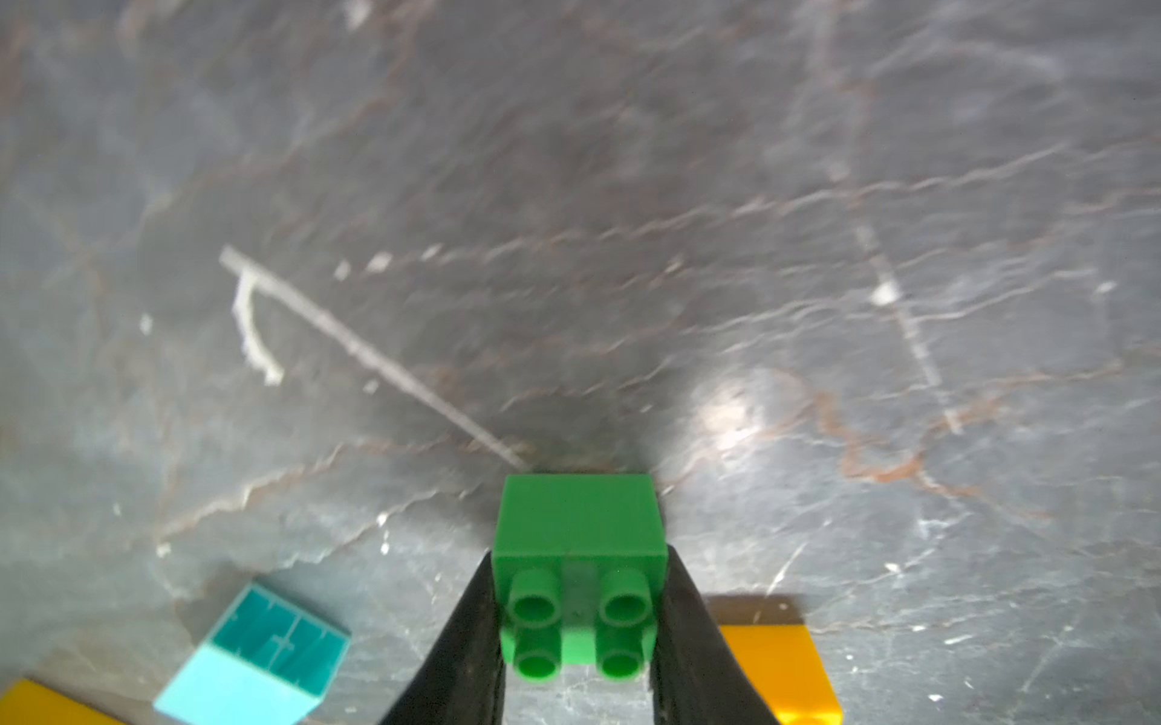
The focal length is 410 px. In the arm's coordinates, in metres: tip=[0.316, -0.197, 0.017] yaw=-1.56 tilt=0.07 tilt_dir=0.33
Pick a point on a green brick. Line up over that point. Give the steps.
Green brick: pixel (579, 539)
Spot straight below the gripper: (580, 576)
Offset right in the image: about 0.000 m
Offset up in the image: about 0.024 m
Image right, in the arm's axes = (cos(yaw), sin(yaw)) = (cos(-1.56), sin(-1.56)) = (0.011, -1.000)
Image up, in the arm's axes = (-sin(yaw), cos(yaw)) = (1.000, 0.011)
Move = offset right * image right + offset up * image up = 0.000 * (0.011, -1.000) + 0.024 * (1.000, 0.011) = (0.024, 0.000) m
New position = tip + move = (0.316, -0.197) + (0.024, 0.000) = (0.340, -0.197) m
Length of the move = sqrt(0.024^2 + 0.000^2) = 0.024 m
Already lined up (within 0.02 m)? 0.024 >= 0.02, so no
